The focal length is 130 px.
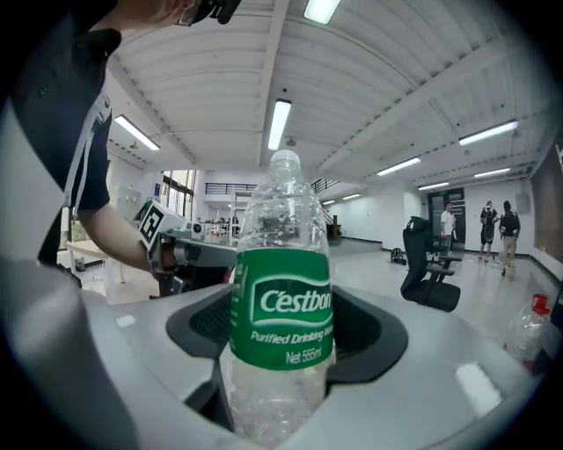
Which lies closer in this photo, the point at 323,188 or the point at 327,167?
the point at 327,167

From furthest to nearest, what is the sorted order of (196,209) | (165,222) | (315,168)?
(196,209) → (315,168) → (165,222)

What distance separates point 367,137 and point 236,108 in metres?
2.39

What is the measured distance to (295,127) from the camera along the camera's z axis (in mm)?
2217

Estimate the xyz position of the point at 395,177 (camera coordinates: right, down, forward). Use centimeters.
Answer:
(407.2, -168.9, 397.0)

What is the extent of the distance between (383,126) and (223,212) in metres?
7.49

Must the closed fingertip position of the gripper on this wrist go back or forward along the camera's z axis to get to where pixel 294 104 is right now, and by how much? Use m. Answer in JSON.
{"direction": "forward", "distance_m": 1.549}

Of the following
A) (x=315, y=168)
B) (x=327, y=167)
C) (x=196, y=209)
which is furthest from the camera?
(x=196, y=209)

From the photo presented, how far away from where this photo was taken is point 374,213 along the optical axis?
5.09 metres

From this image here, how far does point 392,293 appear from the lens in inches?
62.67

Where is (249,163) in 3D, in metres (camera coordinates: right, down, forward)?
(-1.094, -1.791, 3.723)

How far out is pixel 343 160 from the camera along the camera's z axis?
135.47 inches

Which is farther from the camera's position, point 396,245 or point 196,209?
point 196,209

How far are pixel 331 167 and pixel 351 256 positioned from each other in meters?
3.06

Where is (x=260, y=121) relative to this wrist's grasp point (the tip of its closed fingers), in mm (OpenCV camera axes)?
(-407, -1741, 1763)

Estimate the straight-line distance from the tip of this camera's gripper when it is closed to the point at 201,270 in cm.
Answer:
15.3

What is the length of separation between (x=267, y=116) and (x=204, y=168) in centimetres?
260.5

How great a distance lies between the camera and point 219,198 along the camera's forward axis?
6.21m

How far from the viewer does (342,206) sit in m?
6.73

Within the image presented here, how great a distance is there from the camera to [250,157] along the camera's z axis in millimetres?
3491

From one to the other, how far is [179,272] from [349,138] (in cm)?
332.6

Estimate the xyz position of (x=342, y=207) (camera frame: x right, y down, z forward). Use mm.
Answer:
(3025, -825, 6723)

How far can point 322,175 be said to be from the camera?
13.665ft

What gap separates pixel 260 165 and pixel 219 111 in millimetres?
2101

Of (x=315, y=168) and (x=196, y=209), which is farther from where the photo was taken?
(x=196, y=209)

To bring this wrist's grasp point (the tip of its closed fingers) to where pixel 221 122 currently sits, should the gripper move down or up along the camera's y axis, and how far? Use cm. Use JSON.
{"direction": "up", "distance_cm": 192.9}

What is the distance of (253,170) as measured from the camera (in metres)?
3.81
